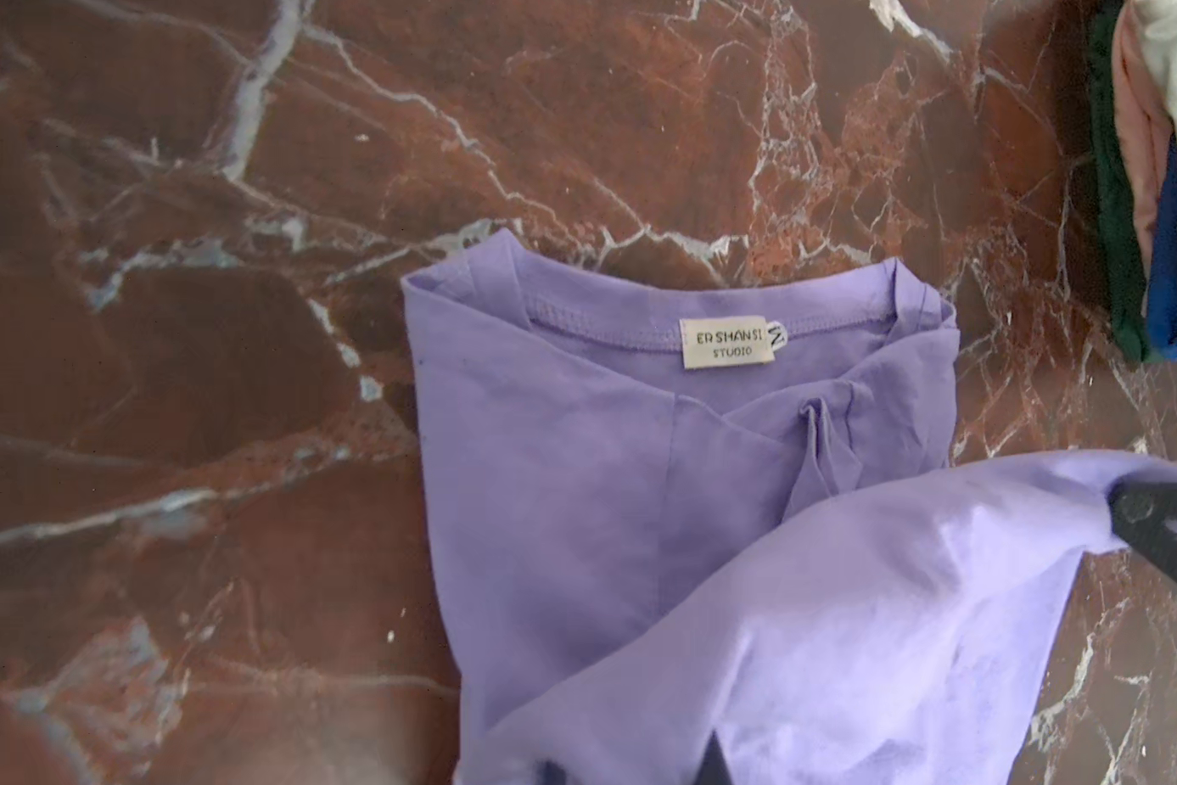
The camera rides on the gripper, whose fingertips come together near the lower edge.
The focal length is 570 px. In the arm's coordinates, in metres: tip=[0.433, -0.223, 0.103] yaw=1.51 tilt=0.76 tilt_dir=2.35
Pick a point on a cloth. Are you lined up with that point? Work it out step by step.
Cloth: pixel (1119, 247)
Going straight down, the gripper lands at: (513, 642)
Offset right in the picture ≈ 0.390 m
Offset up in the picture ≈ 0.182 m
Picture right, in the arm's axes = (cos(yaw), sin(yaw)) = (cos(1.51), sin(1.51)) = (0.061, 0.998)
Picture up, in the arm's axes = (-sin(yaw), cos(yaw)) = (-0.998, 0.061)
Move = offset right × picture right + offset up × picture up = 0.390 × (0.061, 0.998) + 0.182 × (-0.998, 0.061) = (-0.158, 0.400) m
Target = tip + move = (0.433, -0.223) + (-0.158, 0.400) = (0.275, 0.177) m
Distance to move = √((-0.158)² + 0.400²) = 0.430 m
Lined up (within 0.02 m)? 0.430 ≥ 0.02, so no
